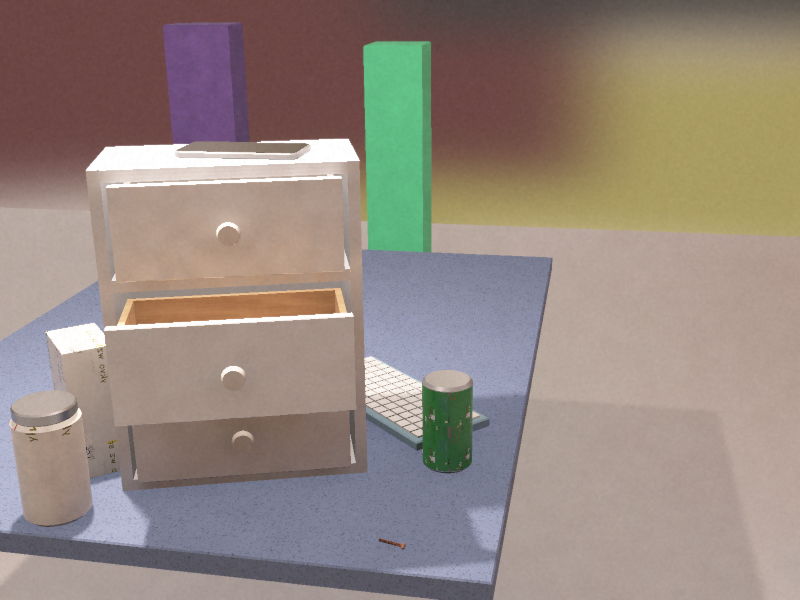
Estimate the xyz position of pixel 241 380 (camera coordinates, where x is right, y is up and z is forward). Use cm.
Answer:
(-17.1, -8.7, 106.0)

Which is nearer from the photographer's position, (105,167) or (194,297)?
(105,167)

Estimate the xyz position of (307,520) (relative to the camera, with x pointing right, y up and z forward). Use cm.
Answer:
(-11.1, -26.4, 117.6)

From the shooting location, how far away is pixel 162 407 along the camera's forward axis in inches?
42.82

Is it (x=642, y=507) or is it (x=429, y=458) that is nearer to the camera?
(x=429, y=458)

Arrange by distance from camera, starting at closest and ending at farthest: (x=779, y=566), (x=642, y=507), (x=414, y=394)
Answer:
(x=414, y=394), (x=779, y=566), (x=642, y=507)

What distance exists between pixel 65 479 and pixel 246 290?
35.0 centimetres

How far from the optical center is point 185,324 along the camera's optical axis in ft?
3.491

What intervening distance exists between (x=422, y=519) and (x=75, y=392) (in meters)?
0.465

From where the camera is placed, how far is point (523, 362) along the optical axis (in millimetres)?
1638

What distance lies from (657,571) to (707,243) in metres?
3.202

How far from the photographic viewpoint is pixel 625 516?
8.819 feet

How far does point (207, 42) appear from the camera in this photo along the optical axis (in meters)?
2.853

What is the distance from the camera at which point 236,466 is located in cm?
124.6

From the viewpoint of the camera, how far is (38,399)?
1.163 meters

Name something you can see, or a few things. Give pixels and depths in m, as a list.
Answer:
- box (90,388): 1.247 m
- jar (50,458): 1.136 m

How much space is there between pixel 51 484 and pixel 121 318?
0.210 m

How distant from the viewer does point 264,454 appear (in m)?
1.246
